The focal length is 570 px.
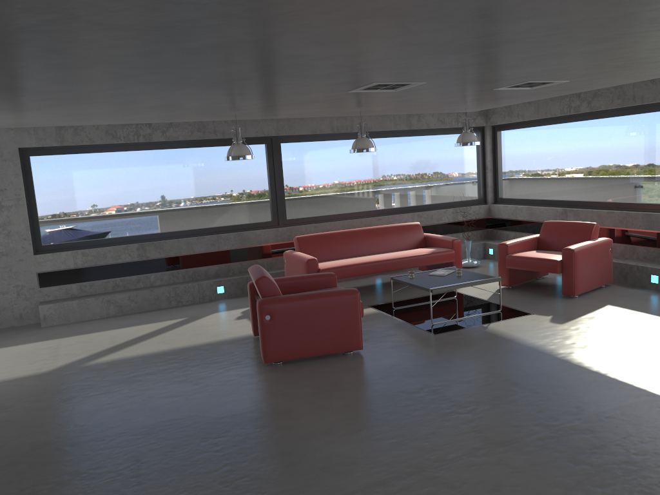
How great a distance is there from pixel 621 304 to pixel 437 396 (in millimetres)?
3586

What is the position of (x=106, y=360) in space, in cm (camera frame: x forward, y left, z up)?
(621, 243, -123)

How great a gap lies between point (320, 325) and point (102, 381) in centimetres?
220

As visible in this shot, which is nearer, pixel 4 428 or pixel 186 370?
pixel 4 428

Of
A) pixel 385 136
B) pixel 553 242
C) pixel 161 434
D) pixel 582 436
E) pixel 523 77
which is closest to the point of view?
pixel 582 436

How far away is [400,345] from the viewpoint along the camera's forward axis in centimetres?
601

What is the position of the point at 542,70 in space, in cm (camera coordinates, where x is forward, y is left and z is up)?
(517, -192, 160)

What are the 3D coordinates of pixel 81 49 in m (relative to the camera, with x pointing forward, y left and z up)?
(3.09, 1.35, 1.07)

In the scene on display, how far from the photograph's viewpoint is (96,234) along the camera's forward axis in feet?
27.8

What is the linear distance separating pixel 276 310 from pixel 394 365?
1253 millimetres

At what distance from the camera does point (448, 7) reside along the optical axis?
9.06ft

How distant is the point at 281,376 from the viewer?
5.36 m

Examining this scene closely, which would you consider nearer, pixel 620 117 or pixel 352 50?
pixel 352 50

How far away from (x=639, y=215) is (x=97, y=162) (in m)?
7.82

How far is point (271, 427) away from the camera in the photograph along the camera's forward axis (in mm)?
4331

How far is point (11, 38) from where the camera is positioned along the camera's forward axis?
277cm

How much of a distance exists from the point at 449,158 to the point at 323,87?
5.92 metres

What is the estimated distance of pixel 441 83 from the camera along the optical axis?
5.58 metres

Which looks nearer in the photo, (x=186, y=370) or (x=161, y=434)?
(x=161, y=434)

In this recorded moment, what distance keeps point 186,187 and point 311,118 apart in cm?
233

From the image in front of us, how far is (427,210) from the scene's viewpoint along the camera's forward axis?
1059 centimetres

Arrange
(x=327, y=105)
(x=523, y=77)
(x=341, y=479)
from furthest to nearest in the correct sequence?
(x=327, y=105), (x=523, y=77), (x=341, y=479)

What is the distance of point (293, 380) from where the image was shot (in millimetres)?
5244
